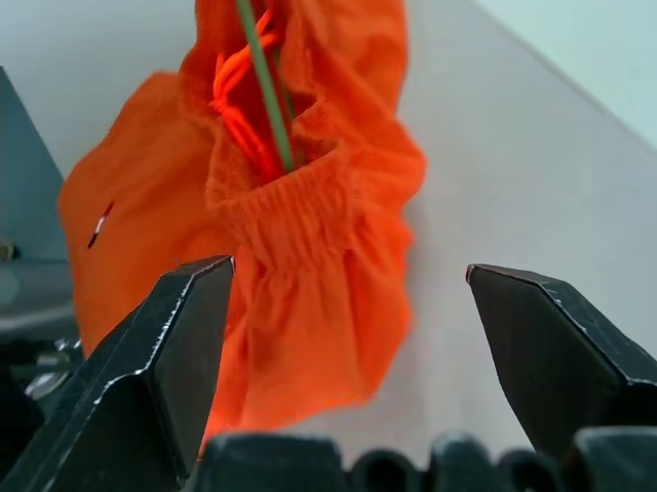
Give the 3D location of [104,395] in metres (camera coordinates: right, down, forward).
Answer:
(-0.029, 0.020, 0.054)

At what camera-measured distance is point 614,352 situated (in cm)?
6.1

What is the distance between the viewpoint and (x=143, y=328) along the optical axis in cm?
6.4

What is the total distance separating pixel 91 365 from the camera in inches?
2.30

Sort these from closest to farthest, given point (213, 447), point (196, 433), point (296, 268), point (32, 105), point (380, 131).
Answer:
point (213, 447) → point (196, 433) → point (296, 268) → point (380, 131) → point (32, 105)

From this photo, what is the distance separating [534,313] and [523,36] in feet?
1.330

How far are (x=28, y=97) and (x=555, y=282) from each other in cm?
42.6

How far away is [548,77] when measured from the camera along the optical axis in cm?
36.3

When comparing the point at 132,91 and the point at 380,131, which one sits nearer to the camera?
the point at 380,131

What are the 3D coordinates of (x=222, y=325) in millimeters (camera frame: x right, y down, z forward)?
(-23, 18, 92)

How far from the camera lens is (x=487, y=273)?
9.6cm

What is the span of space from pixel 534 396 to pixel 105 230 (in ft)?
0.941

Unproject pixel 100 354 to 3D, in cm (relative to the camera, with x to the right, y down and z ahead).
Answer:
(-3.3, 1.6, 6.0)

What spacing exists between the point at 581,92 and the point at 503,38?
0.290ft

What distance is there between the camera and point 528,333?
0.077 m

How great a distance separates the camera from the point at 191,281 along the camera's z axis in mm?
75

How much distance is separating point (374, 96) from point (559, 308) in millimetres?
172

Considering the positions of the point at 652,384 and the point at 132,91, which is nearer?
the point at 652,384

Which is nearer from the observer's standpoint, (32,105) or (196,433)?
(196,433)

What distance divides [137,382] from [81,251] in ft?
0.878

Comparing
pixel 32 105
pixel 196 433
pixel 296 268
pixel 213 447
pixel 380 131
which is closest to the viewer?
pixel 213 447

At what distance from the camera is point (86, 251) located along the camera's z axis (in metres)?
0.281

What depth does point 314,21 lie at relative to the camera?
8.24 inches
